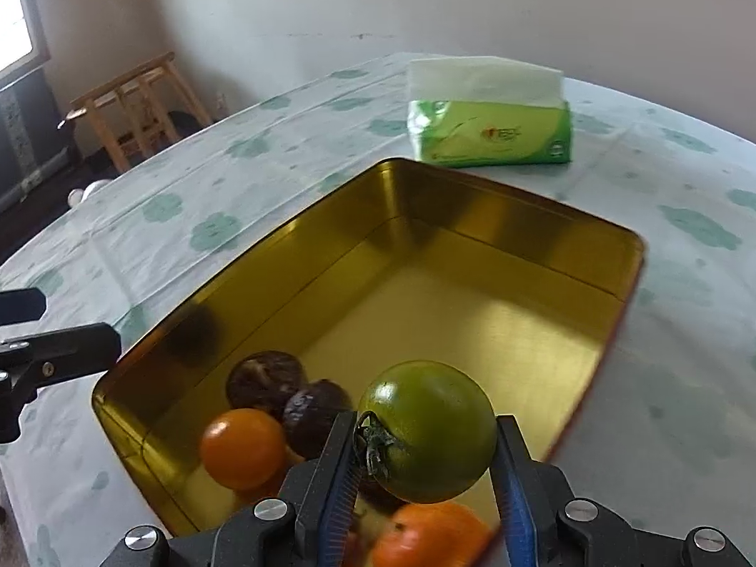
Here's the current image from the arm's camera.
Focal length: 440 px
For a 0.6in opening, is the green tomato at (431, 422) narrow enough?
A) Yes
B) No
B
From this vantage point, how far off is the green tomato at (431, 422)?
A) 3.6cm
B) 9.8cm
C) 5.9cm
B
